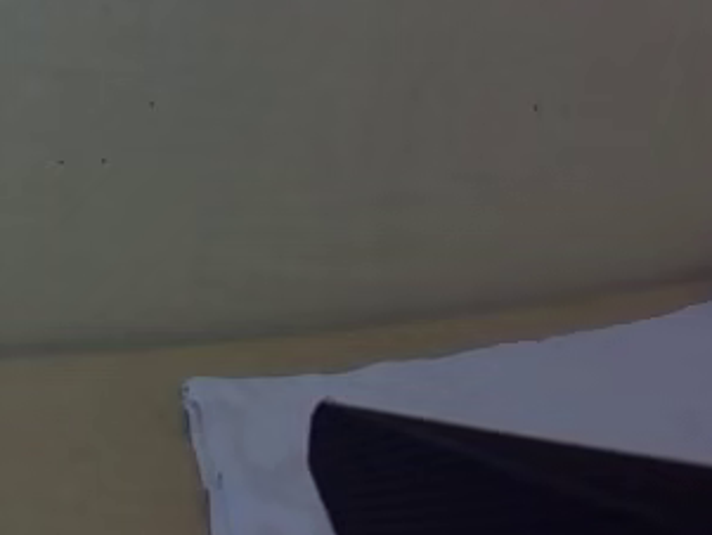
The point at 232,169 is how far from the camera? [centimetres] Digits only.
57
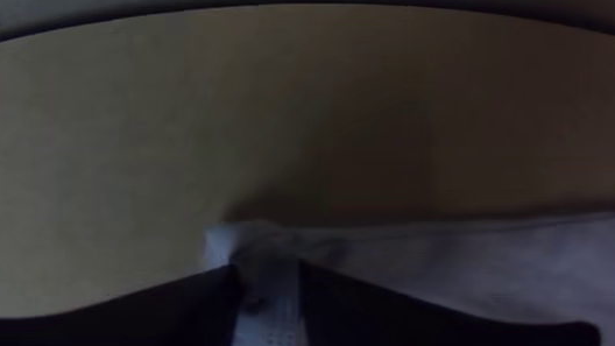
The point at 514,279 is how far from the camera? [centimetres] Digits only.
12
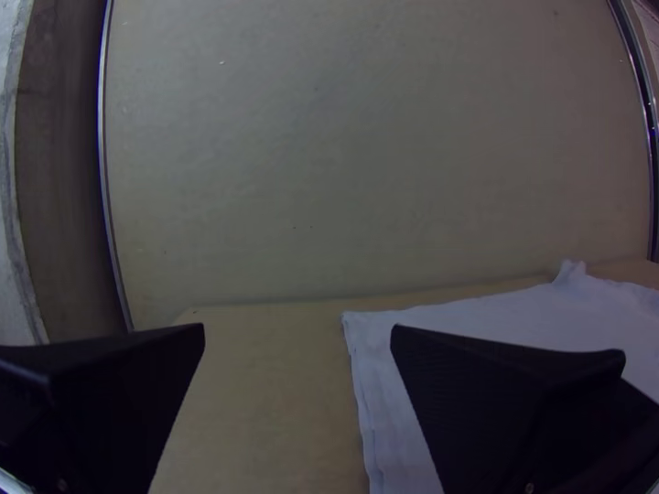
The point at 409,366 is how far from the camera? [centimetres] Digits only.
9
